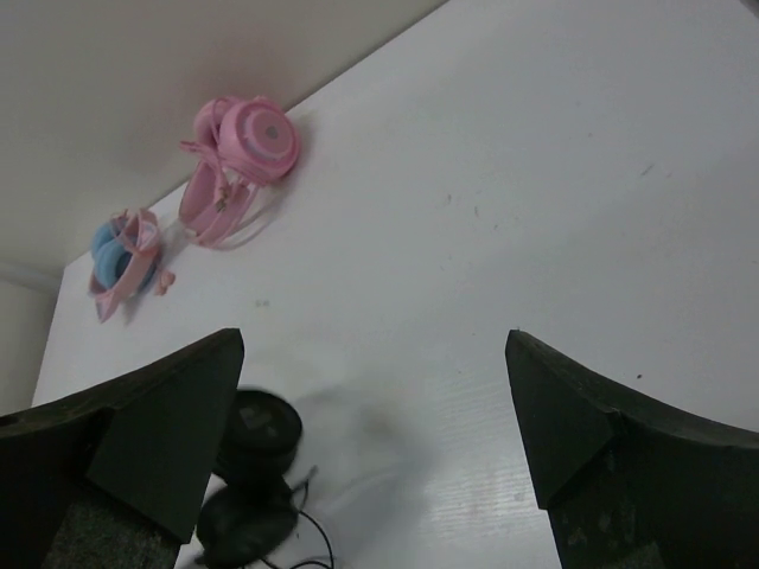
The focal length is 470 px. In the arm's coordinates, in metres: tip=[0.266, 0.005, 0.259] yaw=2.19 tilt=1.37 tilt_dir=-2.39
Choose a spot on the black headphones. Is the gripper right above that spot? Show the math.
Black headphones: at (246, 520)
Where the gripper would land: (569, 437)
Gap right in the image ~ -0.188 m
Gap up in the image ~ -0.056 m
Image right, in the arm's axes = (cos(yaw), sin(yaw)) = (cos(2.19), sin(2.19)) = (-0.580, 0.814)
Image up, in the arm's axes = (-sin(yaw), cos(yaw)) = (-0.814, -0.580)
Move = gap right * image right + gap up * image up = -0.188 * (-0.580, 0.814) + (-0.056) * (-0.814, -0.580) = (0.155, -0.121) m
Target = tip + move = (0.266, 0.005) + (0.155, -0.121) = (0.421, -0.116) m
Length of the move = sqrt(0.155**2 + (-0.121)**2) = 0.197 m
Lined up (within 0.02 m)? 0.197 >= 0.02, so no
